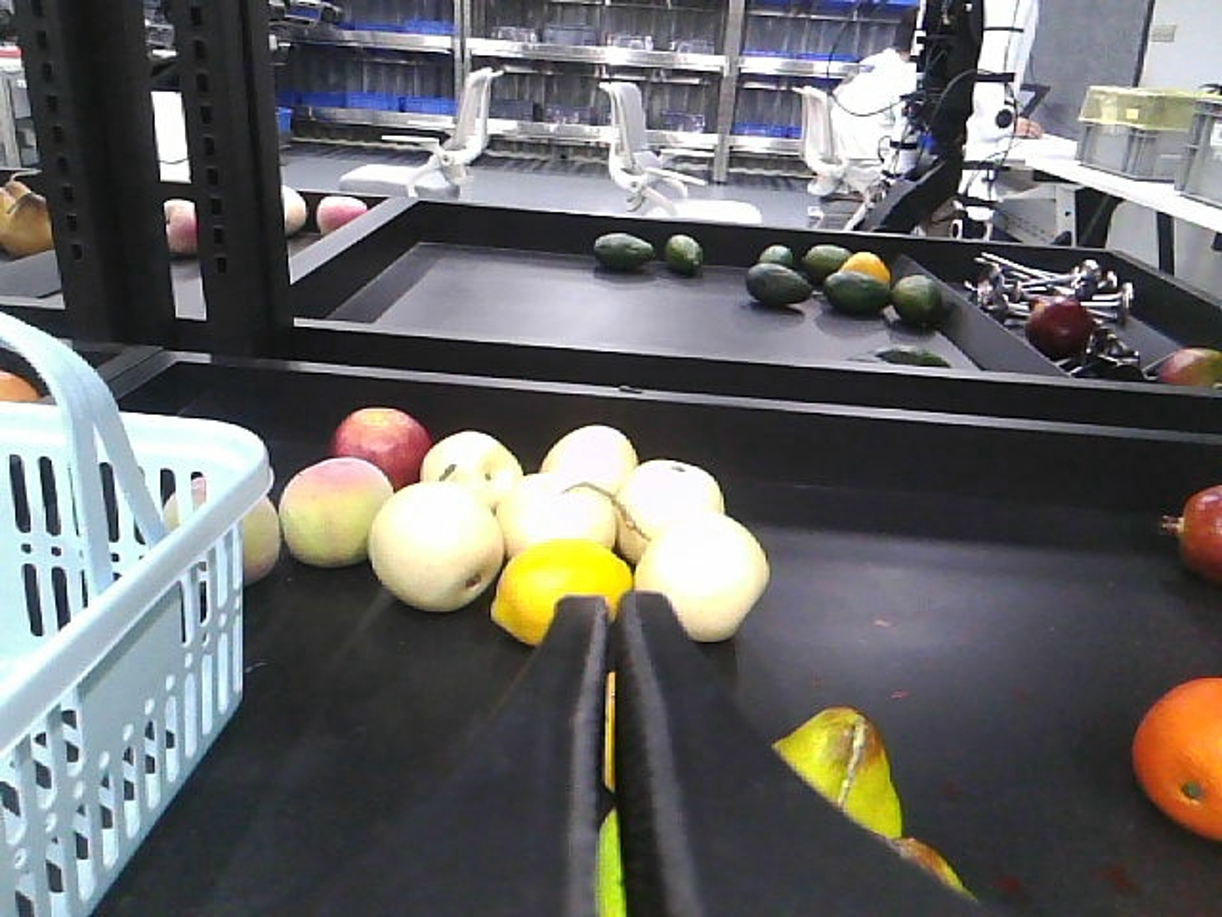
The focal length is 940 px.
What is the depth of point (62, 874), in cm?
36.9
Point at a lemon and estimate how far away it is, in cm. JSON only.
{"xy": [558, 568], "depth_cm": 57.5}
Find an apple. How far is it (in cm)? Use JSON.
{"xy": [434, 535], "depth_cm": 59.0}
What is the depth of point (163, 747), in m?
0.430
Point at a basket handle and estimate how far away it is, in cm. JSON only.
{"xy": [83, 396], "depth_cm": 33.3}
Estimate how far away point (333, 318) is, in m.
1.181
